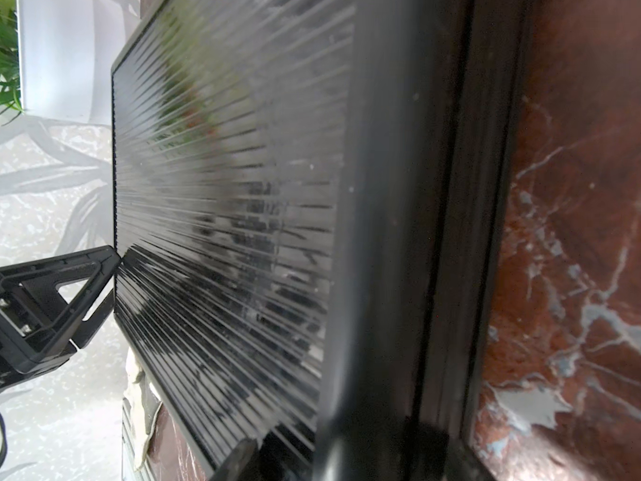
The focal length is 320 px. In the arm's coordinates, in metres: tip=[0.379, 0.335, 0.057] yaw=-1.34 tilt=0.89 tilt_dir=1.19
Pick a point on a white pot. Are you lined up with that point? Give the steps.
White pot: pixel (77, 27)
Spot straight below the gripper: (350, 452)
Offset right in the picture ≈ -0.297 m
Offset up in the picture ≈ 0.248 m
Picture right, in the arm's axes = (cos(yaw), sin(yaw)) = (cos(-1.34), sin(-1.34)) = (0.229, -0.973)
Picture up, in the arm's axes = (-sin(yaw), cos(yaw)) = (0.973, 0.229)
Move = offset right · picture right + offset up · picture up = -0.297 · (0.229, -0.973) + 0.248 · (0.973, 0.229) = (0.173, 0.346) m
Goal = tip + move = (0.379, 0.335) + (0.173, 0.346) = (0.552, 0.681) m
Length of the move = √(0.173² + 0.346²) = 0.387 m
Lined up (within 0.02 m)? 0.387 ≥ 0.02, so no
